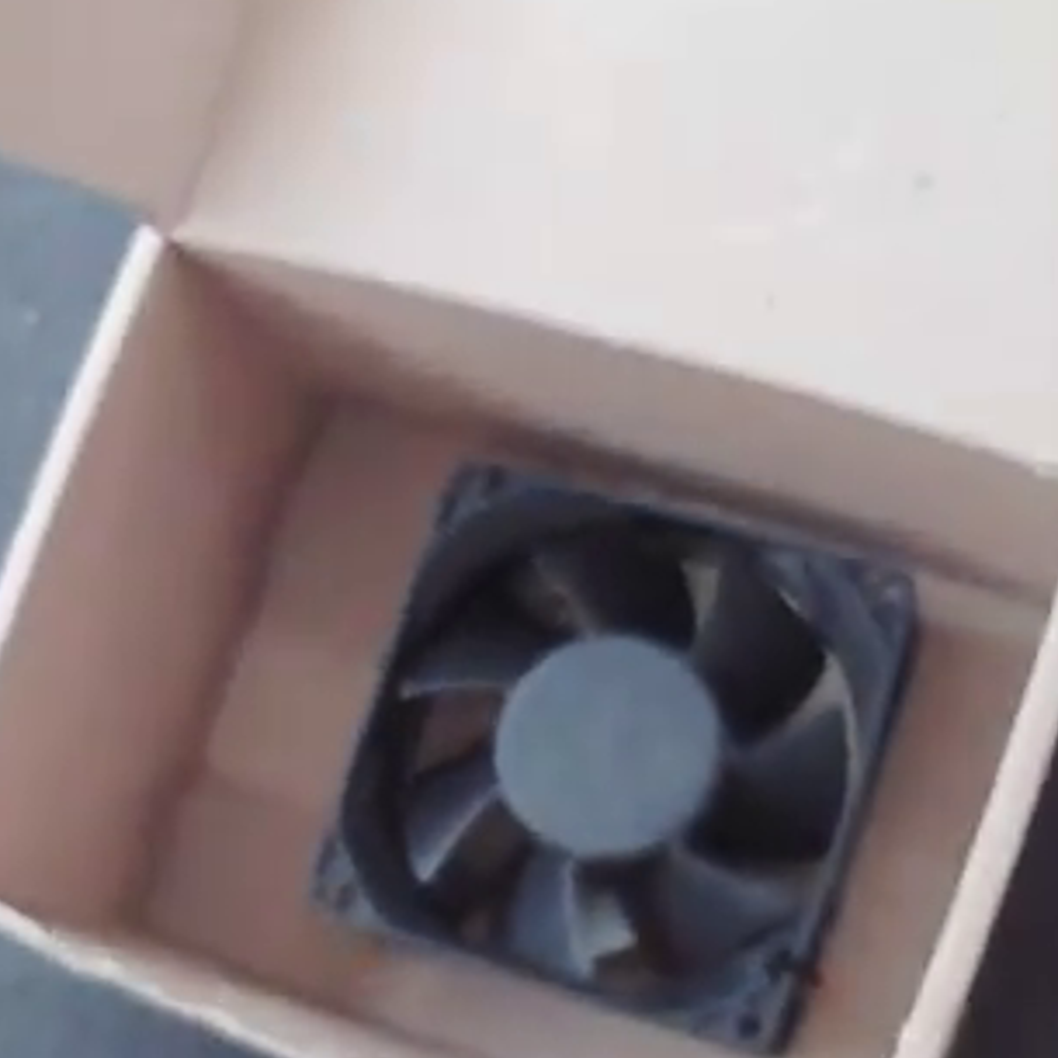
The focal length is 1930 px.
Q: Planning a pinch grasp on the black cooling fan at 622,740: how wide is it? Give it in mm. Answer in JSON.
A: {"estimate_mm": 92}
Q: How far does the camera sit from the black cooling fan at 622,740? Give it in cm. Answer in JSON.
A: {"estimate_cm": 35}
